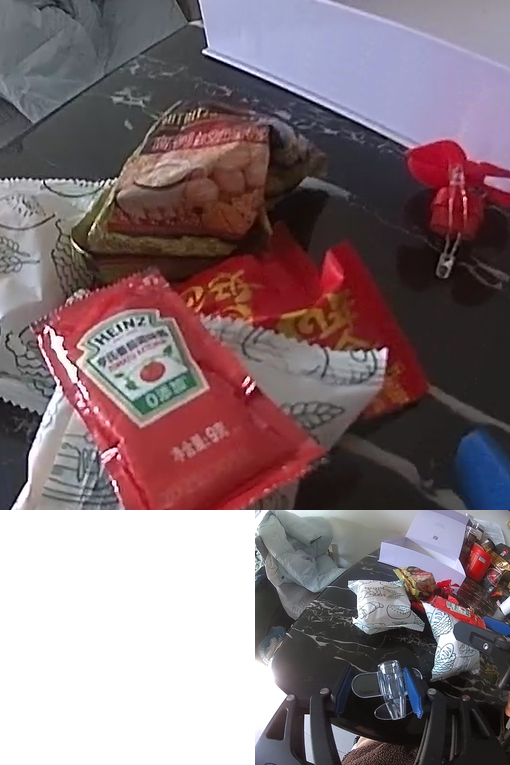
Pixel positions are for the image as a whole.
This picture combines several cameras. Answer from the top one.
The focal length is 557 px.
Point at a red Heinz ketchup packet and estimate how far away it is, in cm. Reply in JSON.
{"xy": [171, 409], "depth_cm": 11.0}
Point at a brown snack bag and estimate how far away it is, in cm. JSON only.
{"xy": [202, 184], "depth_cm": 17.6}
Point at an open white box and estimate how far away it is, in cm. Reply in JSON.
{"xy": [428, 40], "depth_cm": 19.4}
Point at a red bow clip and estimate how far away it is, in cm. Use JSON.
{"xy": [456, 193], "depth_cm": 18.6}
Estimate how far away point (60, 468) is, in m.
0.116
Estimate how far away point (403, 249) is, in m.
0.205
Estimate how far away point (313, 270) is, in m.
0.188
